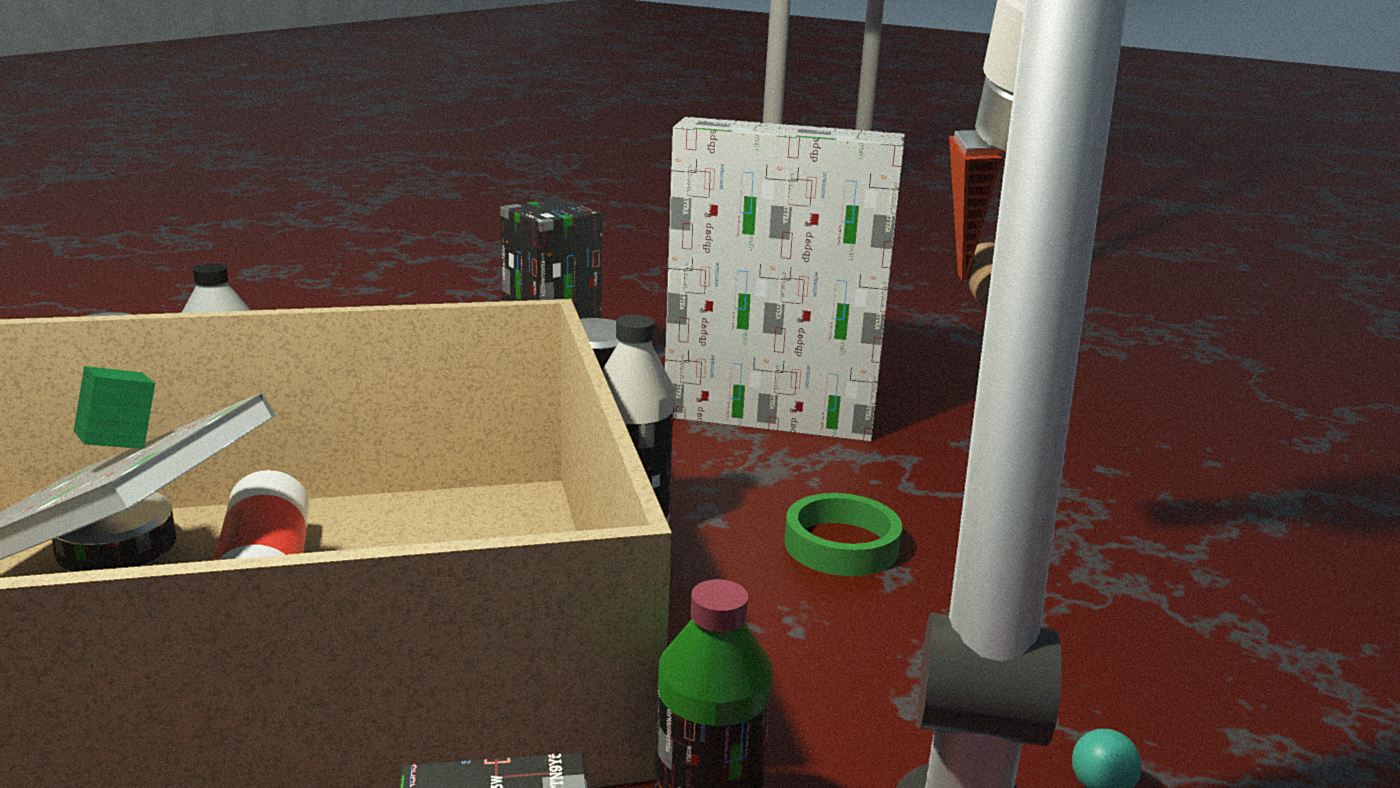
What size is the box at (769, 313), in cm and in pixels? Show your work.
True size: about 29.7 cm
Edges: (757, 427), (789, 125)
Size in the image = sqrt((789 - 757)^2 + (427 - 125)^2) = 304 px
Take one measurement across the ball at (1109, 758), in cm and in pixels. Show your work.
True size: about 3.9 cm
Edges: (1072, 758), (1140, 758)
Size in the image = 1140 - 1072 = 68 px
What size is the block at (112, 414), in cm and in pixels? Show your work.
True size: about 5.2 cm
Edges: (108, 445), (120, 370)
Size in the image = sqrt((120 - 108)^2 + (445 - 370)^2) = 76 px
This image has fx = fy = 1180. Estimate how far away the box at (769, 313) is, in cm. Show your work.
Distance = focal length * true size / size in the image = 1180 * 29.7 / 304 = 115.3 cm
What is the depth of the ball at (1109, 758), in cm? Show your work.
Distance = focal length * true size / size in the image = 1180 * 3.9 / 68 = 67.7 cm
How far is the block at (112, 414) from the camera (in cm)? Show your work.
Distance = focal length * true size / size in the image = 1180 * 5.2 / 76 = 80.7 cm
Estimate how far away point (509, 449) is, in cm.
103.3
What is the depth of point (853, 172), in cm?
107.0
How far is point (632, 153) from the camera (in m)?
2.378
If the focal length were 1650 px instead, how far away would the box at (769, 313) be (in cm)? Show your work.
Distance = focal length * true size / size in the image = 1650 * 29.7 / 304 = 161.2 cm
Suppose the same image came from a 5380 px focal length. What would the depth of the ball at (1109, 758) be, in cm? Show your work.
Distance = focal length * true size / size in the image = 5380 * 3.9 / 68 = 308.6 cm
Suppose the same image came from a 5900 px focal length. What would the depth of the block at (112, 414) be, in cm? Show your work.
Distance = focal length * true size / size in the image = 5900 * 5.2 / 76 = 403.7 cm
